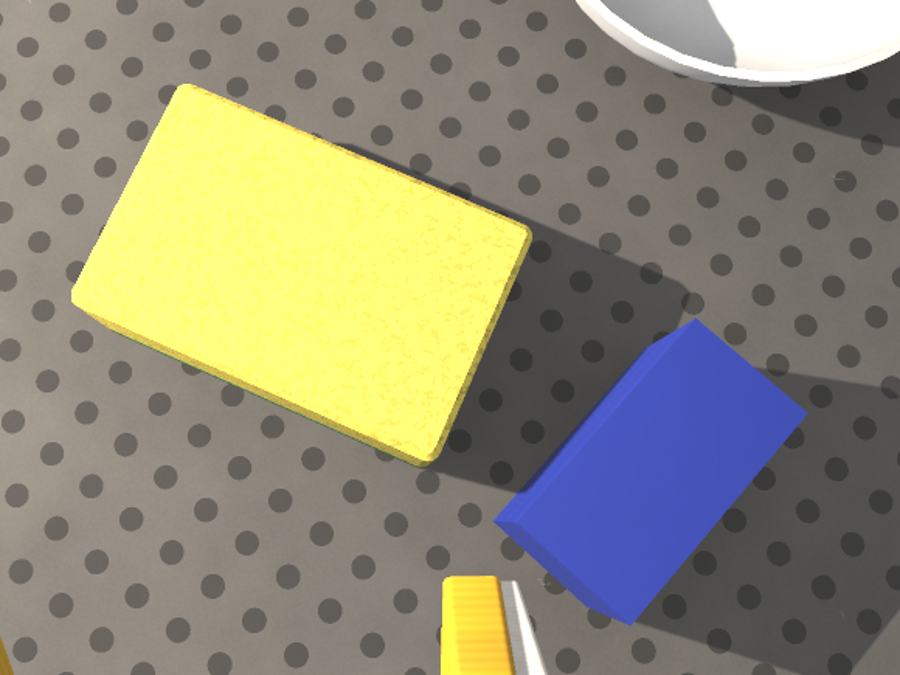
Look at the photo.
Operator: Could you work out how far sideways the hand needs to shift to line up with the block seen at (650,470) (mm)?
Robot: right: 95
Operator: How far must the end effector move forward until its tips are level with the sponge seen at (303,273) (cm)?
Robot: 13.7
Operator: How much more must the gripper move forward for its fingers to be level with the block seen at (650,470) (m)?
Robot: 0.094
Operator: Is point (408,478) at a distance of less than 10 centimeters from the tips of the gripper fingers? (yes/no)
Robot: no
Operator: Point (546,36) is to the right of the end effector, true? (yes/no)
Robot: yes
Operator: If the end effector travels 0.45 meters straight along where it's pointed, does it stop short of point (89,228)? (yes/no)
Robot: no
